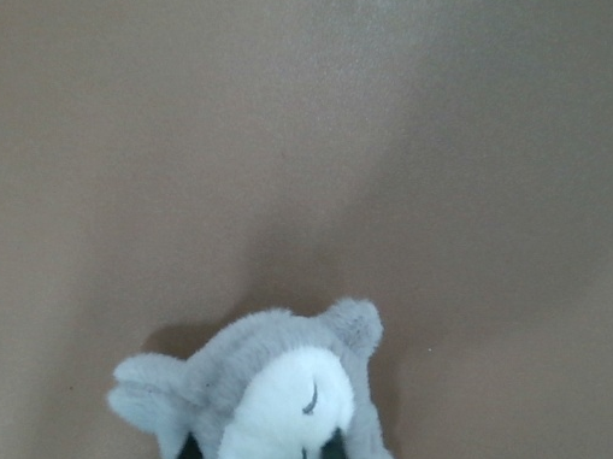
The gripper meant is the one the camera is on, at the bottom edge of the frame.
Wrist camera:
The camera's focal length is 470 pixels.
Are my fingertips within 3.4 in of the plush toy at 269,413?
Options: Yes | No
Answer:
Yes
